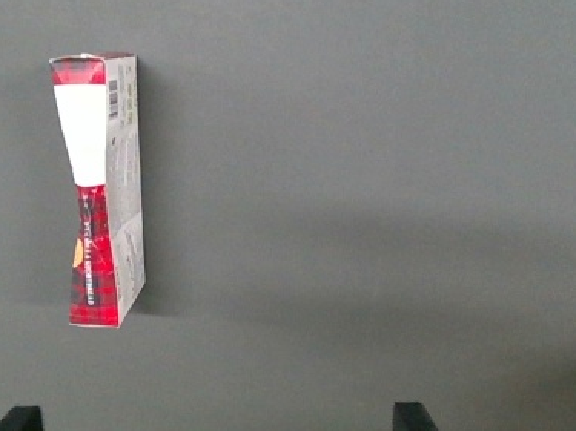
**When you look at this photo, can you tell me which of the two, the spot at pixel <553, 106> or the spot at pixel <11, 393>, is positioned farther away from the camera that took it?**
The spot at pixel <11, 393>.

**How far is the spot at pixel <384, 220> located from the spot at pixel <553, 106>, in centimeters?**
Around 17.1 cm.

**how far away is the spot at pixel <143, 393> from the camera in this shot
(Unit: centimeters)**
Around 59.7 cm.

**Depth of the spot at pixel <384, 220> from the viewer, in centimeters?**
Around 54.5 cm.

**Work out how far the spot at pixel <143, 393> is from the spot at pixel <11, 213>. (Unit: centimeters)**
Around 22.1 cm.

**In the actual world, the spot at pixel <183, 255> is how far from the spot at pixel <48, 167>, in centimeters?**
Around 14.8 cm.

**So how far away from us is the spot at pixel <183, 255> in this picture, in centimeters?**
Around 55.7 cm.

**From the camera, how far is the spot at pixel <48, 167>, in centimeters?**
Around 53.6 cm.

